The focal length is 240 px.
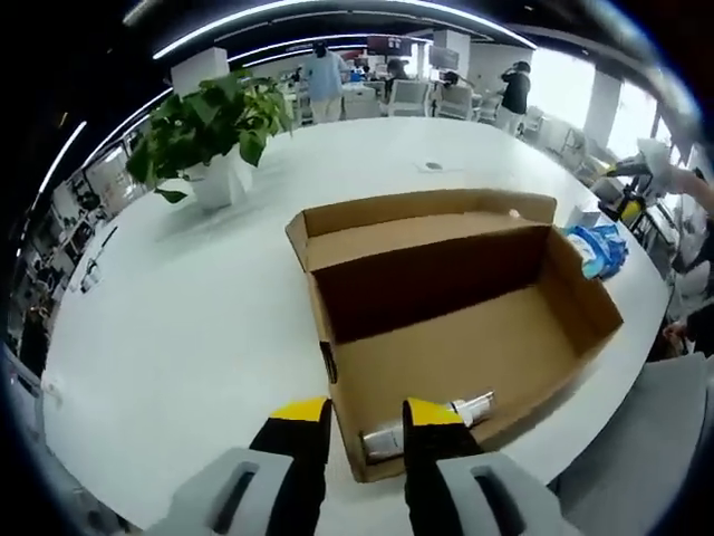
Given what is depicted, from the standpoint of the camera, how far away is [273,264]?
312 millimetres

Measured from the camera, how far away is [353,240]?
24.8 cm

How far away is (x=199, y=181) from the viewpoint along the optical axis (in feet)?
1.128

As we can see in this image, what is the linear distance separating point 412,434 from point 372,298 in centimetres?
15.3

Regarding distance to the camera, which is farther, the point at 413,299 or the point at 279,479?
the point at 413,299

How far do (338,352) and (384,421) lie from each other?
8.3 cm

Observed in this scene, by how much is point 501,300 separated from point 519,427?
15.4 cm

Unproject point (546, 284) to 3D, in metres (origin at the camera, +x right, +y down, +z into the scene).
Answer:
(0.241, -0.009, 0.252)

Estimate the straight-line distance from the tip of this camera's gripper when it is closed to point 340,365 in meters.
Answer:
0.104

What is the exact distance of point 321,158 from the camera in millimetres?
536

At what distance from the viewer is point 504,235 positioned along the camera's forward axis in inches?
8.35

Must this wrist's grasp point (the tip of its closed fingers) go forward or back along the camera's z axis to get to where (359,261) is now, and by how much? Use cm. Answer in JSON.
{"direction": "forward", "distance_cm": 6.3}

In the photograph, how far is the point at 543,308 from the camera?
0.817 ft

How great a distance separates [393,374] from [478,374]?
87 mm

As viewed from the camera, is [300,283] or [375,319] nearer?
[375,319]

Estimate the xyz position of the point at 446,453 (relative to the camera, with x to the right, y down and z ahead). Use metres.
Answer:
(0.026, 0.053, 0.060)

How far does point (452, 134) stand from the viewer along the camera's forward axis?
682 millimetres

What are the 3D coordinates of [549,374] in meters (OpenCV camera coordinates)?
(0.208, 0.095, 0.198)

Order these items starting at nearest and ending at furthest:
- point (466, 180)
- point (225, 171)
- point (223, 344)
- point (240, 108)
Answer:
point (223, 344) < point (240, 108) < point (225, 171) < point (466, 180)

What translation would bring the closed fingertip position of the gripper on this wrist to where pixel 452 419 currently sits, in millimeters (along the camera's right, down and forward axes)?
(38, 3, -41)

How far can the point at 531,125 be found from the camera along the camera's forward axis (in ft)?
8.469

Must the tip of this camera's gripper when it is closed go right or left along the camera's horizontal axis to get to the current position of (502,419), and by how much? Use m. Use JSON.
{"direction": "right", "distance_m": 0.104}

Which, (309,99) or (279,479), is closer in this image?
(279,479)

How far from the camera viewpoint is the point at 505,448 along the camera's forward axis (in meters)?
0.163

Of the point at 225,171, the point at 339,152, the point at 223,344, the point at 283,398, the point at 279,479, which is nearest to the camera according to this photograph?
the point at 279,479

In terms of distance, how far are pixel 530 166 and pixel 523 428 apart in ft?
2.501

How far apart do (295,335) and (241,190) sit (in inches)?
14.92
